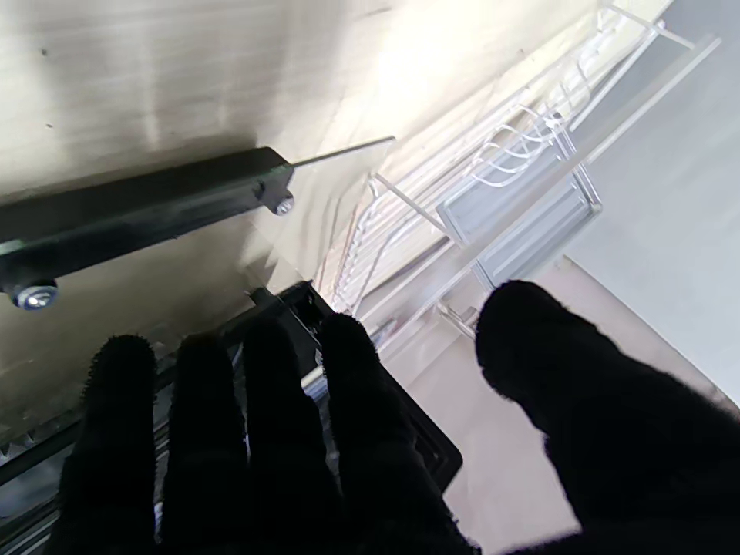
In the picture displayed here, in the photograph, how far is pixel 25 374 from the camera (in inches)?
7.50

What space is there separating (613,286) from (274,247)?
1.039m

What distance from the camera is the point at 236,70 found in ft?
0.484

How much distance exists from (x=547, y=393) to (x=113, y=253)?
13.7cm

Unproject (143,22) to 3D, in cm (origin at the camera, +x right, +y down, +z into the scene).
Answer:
(-6.2, -7.0, 11.0)

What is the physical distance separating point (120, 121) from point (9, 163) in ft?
0.110

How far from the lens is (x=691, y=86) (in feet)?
2.948

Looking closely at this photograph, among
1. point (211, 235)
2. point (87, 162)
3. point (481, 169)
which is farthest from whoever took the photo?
point (481, 169)

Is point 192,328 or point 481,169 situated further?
point 481,169

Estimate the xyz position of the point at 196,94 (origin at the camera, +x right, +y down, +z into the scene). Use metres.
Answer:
(-0.061, -0.064, 0.143)

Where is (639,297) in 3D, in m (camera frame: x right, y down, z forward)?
(0.645, 0.049, 1.074)

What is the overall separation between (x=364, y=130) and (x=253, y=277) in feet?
0.438

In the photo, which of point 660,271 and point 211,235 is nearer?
point 211,235

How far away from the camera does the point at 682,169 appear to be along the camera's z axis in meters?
0.951

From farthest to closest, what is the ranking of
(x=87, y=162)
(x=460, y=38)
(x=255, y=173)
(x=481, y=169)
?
(x=481, y=169), (x=460, y=38), (x=255, y=173), (x=87, y=162)

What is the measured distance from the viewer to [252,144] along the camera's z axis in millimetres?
187

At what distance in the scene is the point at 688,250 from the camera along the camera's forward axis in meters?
0.989

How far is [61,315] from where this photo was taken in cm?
17.7

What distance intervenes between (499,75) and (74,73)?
1.108ft

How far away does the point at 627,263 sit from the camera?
41.87 inches

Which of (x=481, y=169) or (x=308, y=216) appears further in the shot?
(x=481, y=169)

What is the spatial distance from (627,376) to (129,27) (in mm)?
139

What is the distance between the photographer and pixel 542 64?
0.418m
